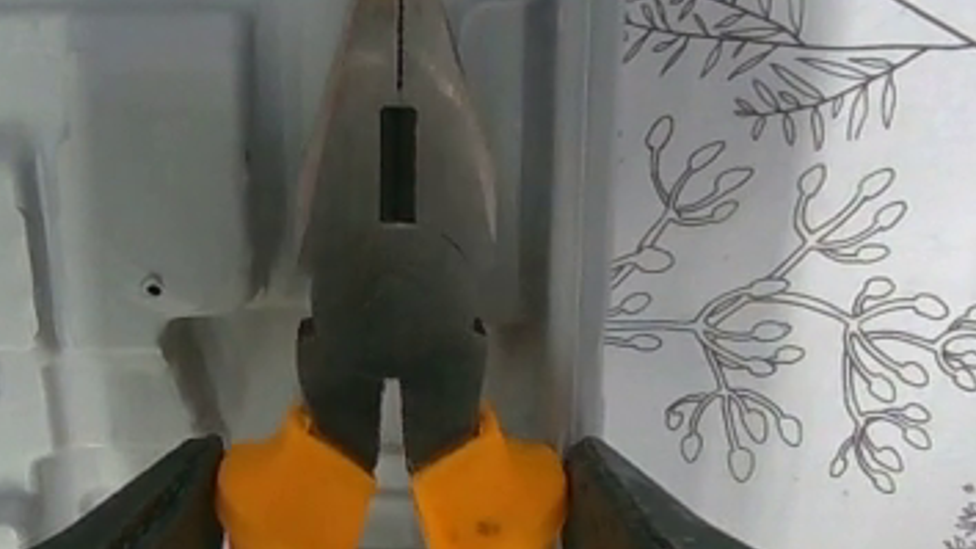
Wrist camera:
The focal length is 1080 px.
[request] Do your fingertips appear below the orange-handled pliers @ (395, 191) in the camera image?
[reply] Yes
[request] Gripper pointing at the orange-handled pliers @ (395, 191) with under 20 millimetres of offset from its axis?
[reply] No
